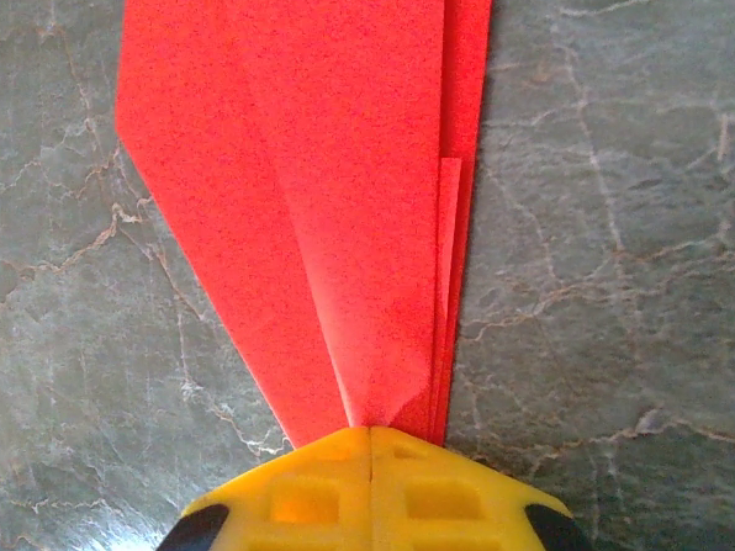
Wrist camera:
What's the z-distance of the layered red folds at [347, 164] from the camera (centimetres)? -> 8.7 centimetres.
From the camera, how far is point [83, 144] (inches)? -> 5.6 inches.
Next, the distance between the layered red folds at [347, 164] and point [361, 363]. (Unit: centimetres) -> 3.6 centimetres.
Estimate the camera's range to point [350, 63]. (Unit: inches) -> 3.3 inches.
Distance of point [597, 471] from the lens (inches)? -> 2.9 inches.
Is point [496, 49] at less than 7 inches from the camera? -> Yes.
